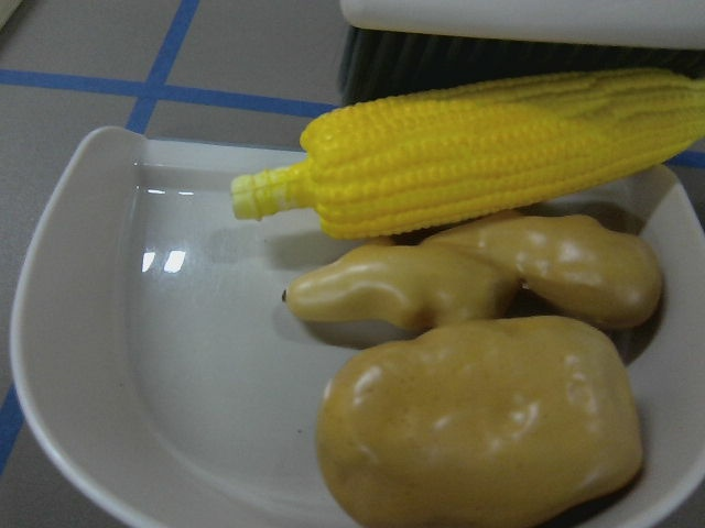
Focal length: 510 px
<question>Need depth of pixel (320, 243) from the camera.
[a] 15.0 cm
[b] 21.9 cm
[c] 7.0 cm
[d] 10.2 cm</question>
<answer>b</answer>
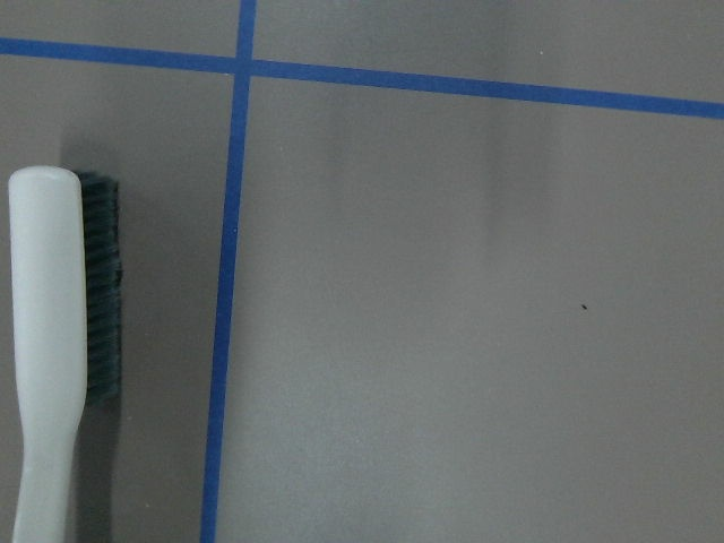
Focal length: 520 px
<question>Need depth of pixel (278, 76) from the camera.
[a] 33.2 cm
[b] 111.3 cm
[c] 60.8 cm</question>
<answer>a</answer>
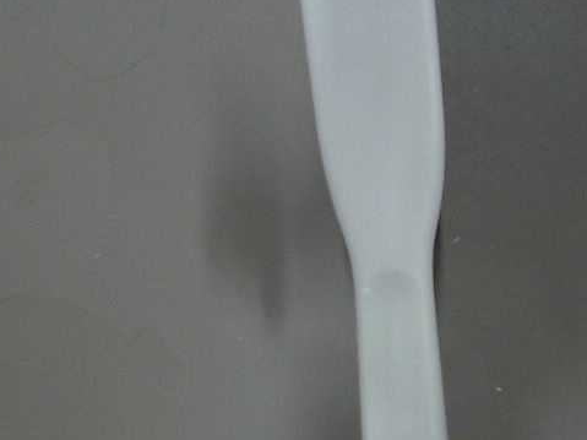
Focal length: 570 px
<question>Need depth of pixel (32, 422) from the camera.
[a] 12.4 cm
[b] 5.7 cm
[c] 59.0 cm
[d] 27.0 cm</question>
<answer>d</answer>
